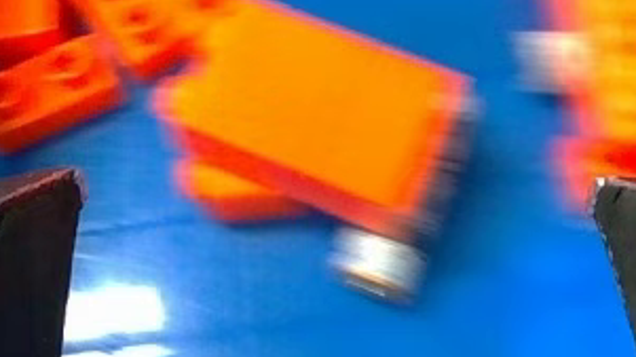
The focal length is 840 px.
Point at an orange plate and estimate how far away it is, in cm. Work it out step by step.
Position in the image: (303, 106)
Edges: (199, 62), (439, 162)
Size in pixels = √((439 − 199)² + (162 − 62)²) = 260 px
Actual size ≈ 4.9 cm
Depth = focal length × actual size / size in pixels = 840 × 4.9 / 260 = 15.8 cm
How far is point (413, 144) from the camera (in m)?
0.152
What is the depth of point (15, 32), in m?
0.178
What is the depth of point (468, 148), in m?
0.176
